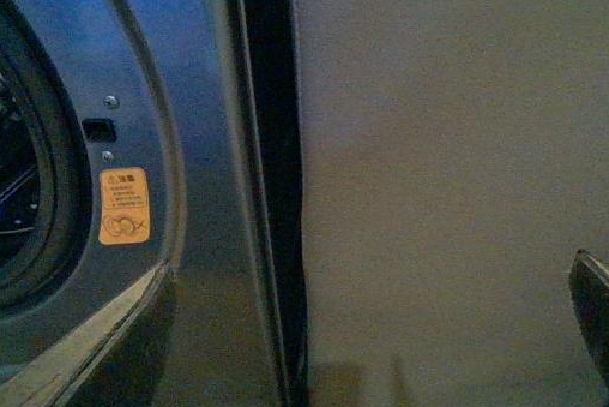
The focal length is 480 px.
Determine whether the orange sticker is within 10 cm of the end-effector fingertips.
no
